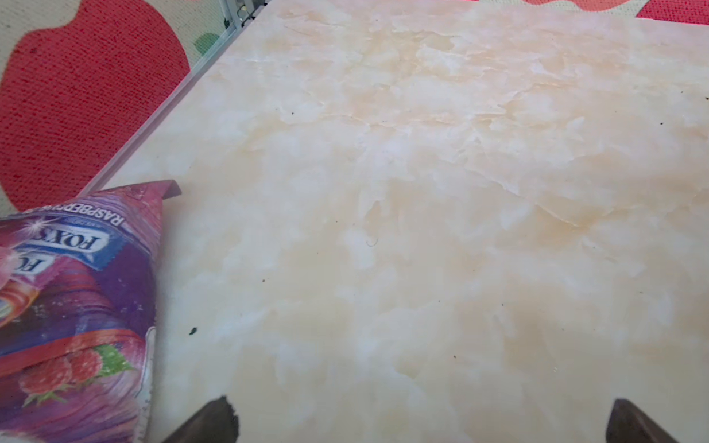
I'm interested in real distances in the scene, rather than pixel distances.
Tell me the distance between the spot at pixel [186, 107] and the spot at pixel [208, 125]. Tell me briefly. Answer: Around 2.7 cm, point to point.
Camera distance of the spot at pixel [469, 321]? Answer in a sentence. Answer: It's about 17.4 cm away.
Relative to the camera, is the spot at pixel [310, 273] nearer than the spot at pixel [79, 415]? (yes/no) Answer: No.
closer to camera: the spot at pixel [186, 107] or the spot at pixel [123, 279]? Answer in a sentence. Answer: The spot at pixel [123, 279] is the nearer one.
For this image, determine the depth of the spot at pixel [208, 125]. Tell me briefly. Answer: Depth: 27.4 cm.
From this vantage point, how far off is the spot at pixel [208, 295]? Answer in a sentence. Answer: The depth is 19.9 cm.
